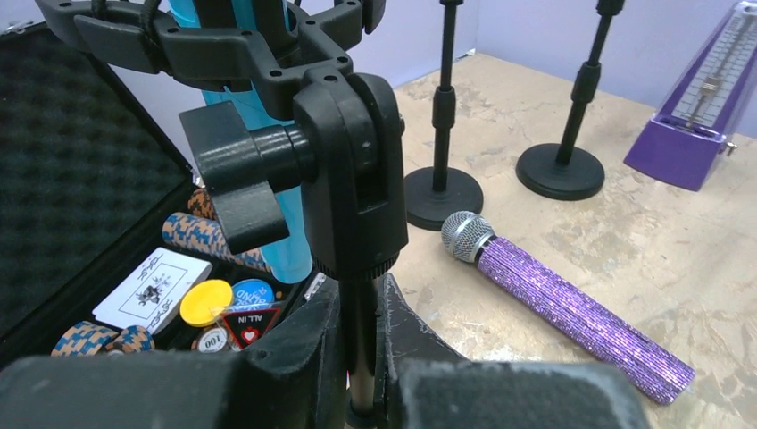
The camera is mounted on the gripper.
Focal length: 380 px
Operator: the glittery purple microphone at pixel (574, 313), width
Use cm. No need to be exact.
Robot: Close to 4 centimeters.
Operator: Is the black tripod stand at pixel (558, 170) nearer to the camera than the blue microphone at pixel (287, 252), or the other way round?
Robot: Should be the blue microphone.
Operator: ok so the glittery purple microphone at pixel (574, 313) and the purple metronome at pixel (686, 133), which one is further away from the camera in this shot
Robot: That's the purple metronome.
